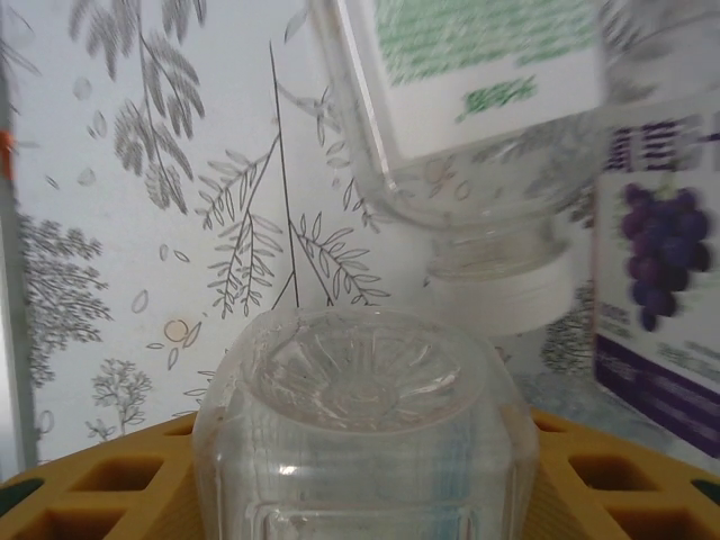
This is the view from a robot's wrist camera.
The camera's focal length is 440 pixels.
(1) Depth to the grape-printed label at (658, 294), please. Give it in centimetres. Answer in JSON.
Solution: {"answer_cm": 12.7}
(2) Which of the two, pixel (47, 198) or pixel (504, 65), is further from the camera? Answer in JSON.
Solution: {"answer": "pixel (47, 198)"}
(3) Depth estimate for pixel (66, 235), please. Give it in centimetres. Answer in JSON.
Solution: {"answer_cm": 13.3}
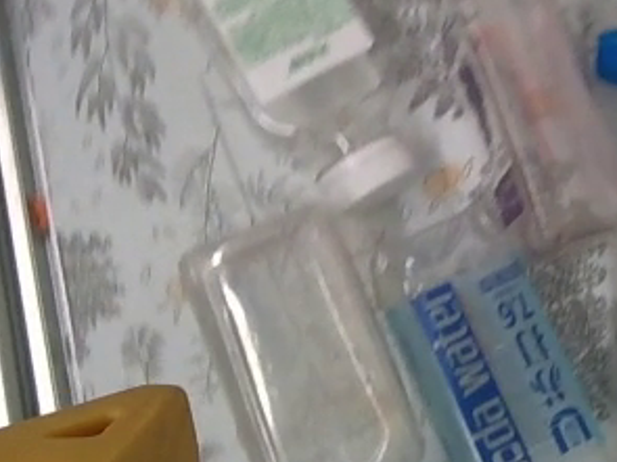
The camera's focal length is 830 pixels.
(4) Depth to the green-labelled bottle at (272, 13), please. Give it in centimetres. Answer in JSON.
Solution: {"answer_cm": 33.2}
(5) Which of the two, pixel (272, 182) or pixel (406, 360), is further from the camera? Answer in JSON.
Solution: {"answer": "pixel (272, 182)"}
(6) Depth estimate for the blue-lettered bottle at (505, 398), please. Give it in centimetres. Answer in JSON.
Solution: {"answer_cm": 28.8}
